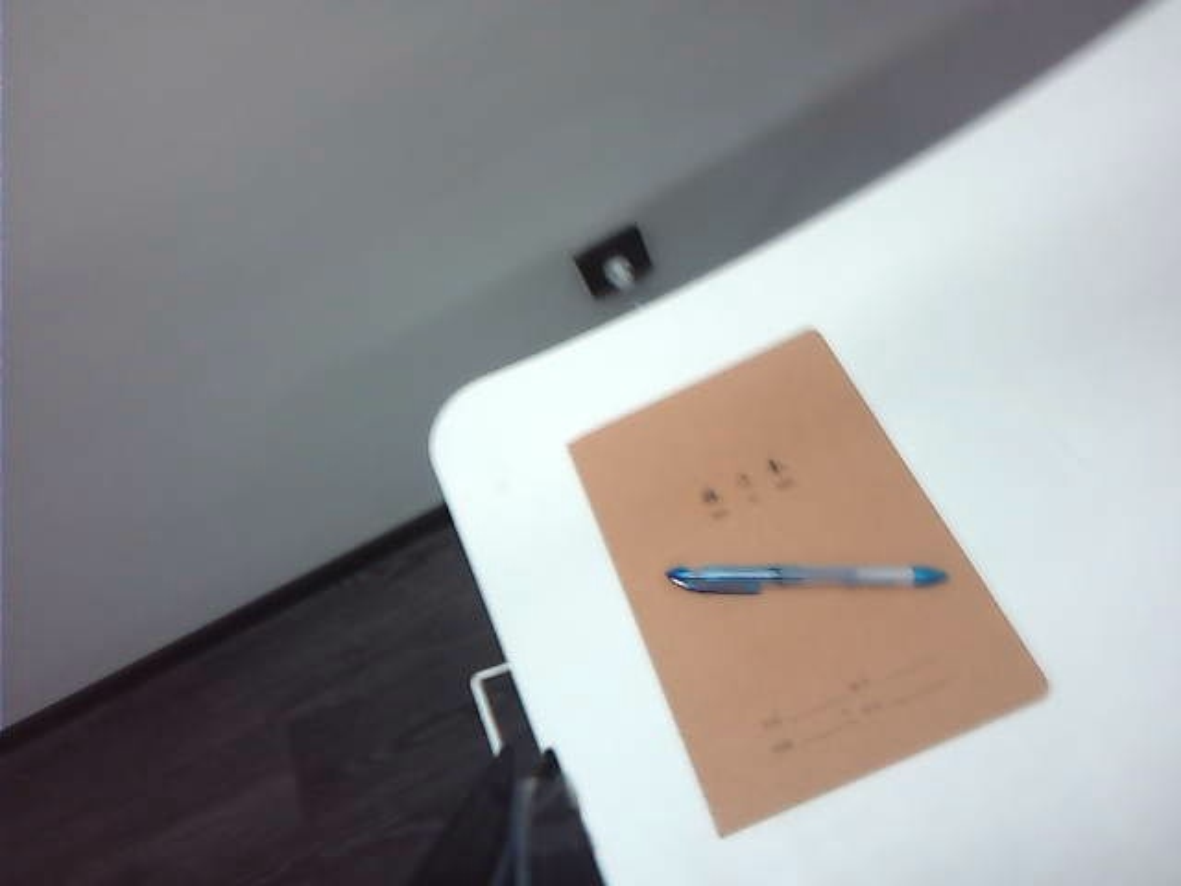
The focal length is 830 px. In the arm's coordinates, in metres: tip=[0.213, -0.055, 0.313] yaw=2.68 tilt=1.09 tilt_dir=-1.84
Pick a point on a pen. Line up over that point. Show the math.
Pen: pixel (807, 576)
Spot straight below the gripper: below the image
Offset right in the image ≈ -0.001 m
Offset up in the image ≈ 0.165 m
Image right, in the arm's axes = (cos(yaw), sin(yaw)) = (cos(2.68), sin(2.68)) = (-0.895, 0.445)
Image up, in the arm's axes = (-sin(yaw), cos(yaw)) = (-0.445, -0.895)
Move = offset right * image right + offset up * image up = -0.001 * (-0.895, 0.445) + 0.165 * (-0.445, -0.895) = (-0.073, -0.148) m
New position = tip + move = (0.213, -0.055) + (-0.073, -0.148) = (0.140, -0.203) m
Length of the move = sqrt((-0.073)^2 + (-0.148)^2) = 0.165 m
Lined up already (within 0.02 m)? 0.165 >= 0.02, so no
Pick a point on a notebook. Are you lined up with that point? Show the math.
Notebook: pixel (740, 648)
Spot straight below the gripper: below the image
Offset right in the image ≈ -0.040 m
Offset up in the image ≈ 0.130 m
Image right, in the arm's axes = (cos(yaw), sin(yaw)) = (cos(2.68), sin(2.68)) = (-0.895, 0.445)
Image up, in the arm's axes = (-sin(yaw), cos(yaw)) = (-0.445, -0.895)
Move = offset right * image right + offset up * image up = -0.040 * (-0.895, 0.445) + 0.130 * (-0.445, -0.895) = (-0.022, -0.134) m
New position = tip + move = (0.213, -0.055) + (-0.022, -0.134) = (0.191, -0.189) m
Length of the move = sqrt((-0.022)^2 + (-0.134)^2) = 0.136 m
Lined up (within 0.02 m)? 0.136 >= 0.02, so no
